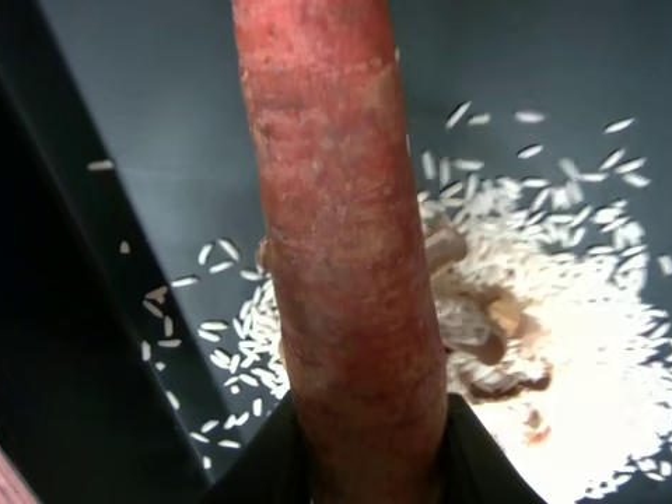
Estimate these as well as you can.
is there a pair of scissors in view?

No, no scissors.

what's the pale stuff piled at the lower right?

Looks like white rice grains.

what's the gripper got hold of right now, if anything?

It looks to be holding a long reddish-orange item that resembles a carrot.

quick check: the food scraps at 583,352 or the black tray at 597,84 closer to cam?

black tray

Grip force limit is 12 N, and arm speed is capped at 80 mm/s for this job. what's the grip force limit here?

12 N

